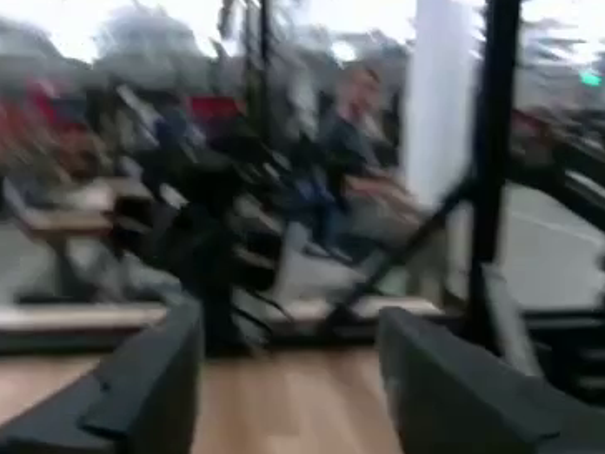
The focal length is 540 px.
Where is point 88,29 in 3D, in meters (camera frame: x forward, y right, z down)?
(3.974, -1.624, -1.505)

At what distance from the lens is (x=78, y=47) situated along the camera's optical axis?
3991 millimetres

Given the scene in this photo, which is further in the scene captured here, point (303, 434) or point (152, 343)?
point (303, 434)

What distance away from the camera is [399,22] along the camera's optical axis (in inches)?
140.71

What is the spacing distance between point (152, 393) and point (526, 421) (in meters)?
0.046

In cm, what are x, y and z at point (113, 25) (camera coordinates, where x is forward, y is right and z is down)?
(399.5, -143.6, -152.9)

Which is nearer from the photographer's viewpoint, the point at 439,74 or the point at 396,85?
the point at 439,74

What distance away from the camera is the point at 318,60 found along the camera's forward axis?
3.632m

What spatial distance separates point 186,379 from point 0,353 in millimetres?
726

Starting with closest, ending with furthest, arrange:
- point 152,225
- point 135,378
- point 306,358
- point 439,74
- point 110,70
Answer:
point 135,378, point 152,225, point 306,358, point 439,74, point 110,70

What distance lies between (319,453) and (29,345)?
1.416 ft

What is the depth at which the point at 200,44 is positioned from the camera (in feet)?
13.396

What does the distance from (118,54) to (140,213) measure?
392.0cm

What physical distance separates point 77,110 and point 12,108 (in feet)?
1.680

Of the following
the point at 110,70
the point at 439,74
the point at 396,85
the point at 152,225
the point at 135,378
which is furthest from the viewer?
the point at 110,70

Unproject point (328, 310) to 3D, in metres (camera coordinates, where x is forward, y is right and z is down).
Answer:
(0.744, 0.034, 0.114)

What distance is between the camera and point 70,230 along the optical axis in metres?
1.660

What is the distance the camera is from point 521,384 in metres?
0.075

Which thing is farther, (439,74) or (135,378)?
(439,74)

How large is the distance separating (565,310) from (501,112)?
0.365 metres

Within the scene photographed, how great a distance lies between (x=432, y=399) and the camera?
0.084 m

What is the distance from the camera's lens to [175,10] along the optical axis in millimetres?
4016

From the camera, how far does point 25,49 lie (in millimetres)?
3940
